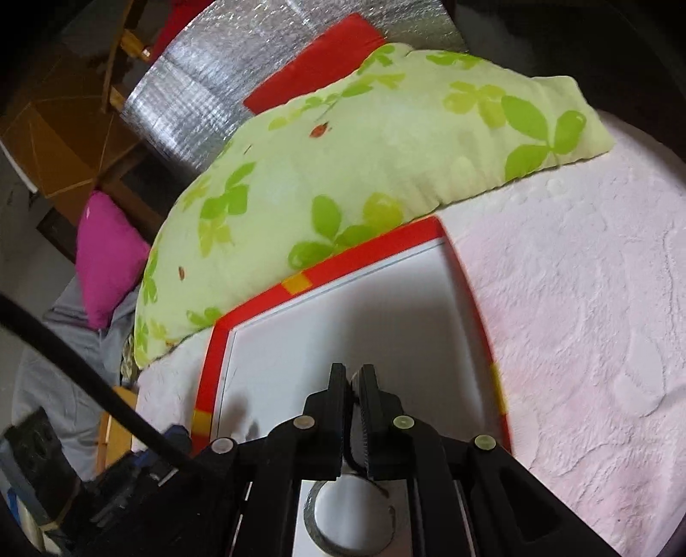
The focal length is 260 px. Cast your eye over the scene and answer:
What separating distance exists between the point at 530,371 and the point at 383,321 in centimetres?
10.7

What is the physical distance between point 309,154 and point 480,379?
223 millimetres

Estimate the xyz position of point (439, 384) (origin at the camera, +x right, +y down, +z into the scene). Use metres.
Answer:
(0.054, 0.049, 0.144)

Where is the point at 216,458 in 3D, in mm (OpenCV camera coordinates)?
(-39, 47, 62)

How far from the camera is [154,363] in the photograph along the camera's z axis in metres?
0.461

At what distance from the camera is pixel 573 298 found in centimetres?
12.3

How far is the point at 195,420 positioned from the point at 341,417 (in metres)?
0.220

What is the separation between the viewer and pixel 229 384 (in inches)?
9.96

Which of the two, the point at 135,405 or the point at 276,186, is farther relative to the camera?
the point at 135,405

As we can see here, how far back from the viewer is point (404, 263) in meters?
0.203

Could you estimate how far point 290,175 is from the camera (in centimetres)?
22.3

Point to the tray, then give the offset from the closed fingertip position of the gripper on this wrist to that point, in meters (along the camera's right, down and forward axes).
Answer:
(300, 285), offset (-0.045, -0.052, 0.111)

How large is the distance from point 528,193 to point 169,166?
1050mm

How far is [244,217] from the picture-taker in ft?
0.848

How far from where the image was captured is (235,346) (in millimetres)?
279

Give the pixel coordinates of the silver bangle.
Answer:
[313, 528]

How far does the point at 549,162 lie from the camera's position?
0.159m

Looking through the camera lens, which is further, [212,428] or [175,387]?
[175,387]

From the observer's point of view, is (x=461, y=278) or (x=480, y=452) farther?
(x=461, y=278)
